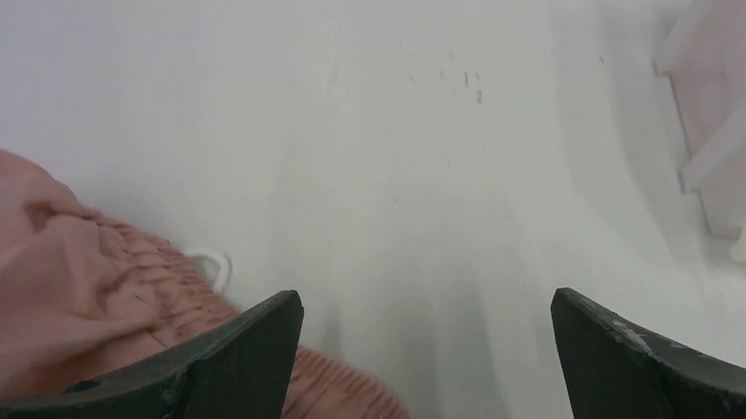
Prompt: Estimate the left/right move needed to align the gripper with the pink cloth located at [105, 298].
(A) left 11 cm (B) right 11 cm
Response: (A) left 11 cm

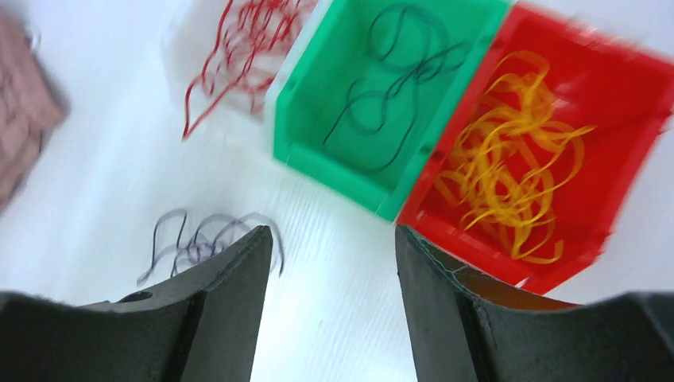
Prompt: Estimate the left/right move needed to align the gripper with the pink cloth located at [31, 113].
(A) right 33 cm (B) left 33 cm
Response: (B) left 33 cm

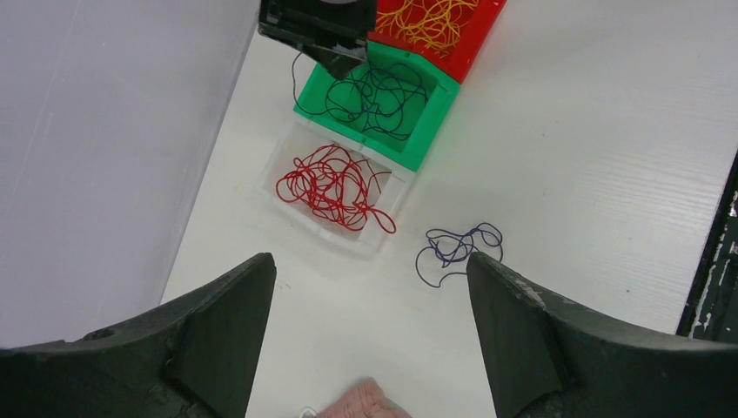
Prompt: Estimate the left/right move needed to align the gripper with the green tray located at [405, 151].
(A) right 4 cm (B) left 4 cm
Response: (A) right 4 cm

